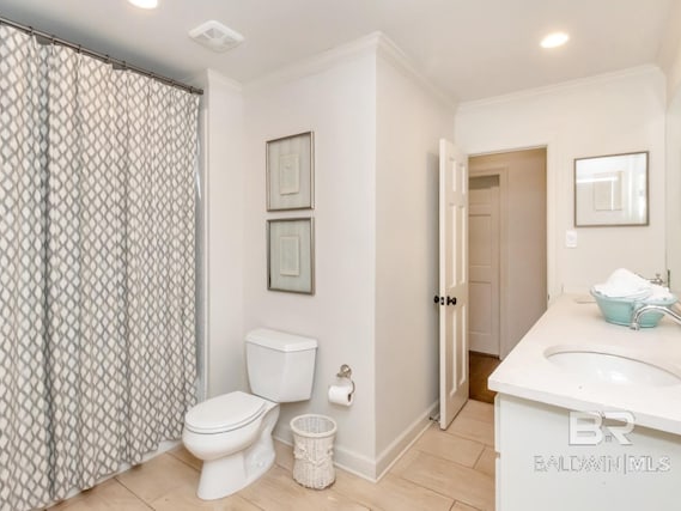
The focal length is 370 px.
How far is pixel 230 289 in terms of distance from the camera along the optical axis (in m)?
2.51

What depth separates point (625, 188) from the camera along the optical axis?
2355mm

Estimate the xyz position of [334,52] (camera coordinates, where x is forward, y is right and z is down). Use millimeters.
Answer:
(2031, -33, -1112)

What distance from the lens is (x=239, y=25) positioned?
1823mm

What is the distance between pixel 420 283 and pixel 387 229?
58cm

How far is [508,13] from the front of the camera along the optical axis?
5.71 feet

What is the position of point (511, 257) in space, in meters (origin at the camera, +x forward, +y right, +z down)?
(3.90, 1.79, 0.03)

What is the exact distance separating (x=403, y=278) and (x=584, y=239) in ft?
4.27

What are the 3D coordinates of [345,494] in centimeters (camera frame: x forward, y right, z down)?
(187, 2, 120)

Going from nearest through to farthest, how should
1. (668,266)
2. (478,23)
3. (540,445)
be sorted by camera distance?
(540,445)
(478,23)
(668,266)

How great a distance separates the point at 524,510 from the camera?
1.09m

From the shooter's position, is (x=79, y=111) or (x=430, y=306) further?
(x=430, y=306)

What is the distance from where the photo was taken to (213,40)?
1.92 metres

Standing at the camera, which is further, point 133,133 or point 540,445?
point 133,133

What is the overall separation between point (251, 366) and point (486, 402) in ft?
6.24

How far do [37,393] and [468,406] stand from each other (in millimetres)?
2715

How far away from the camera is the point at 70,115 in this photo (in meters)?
1.79

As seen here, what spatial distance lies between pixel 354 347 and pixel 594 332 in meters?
1.11

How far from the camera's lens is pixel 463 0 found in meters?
1.64

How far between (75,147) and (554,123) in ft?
9.49

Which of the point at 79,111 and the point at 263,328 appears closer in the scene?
the point at 79,111

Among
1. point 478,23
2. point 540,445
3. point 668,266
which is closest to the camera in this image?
point 540,445

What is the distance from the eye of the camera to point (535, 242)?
12.3ft
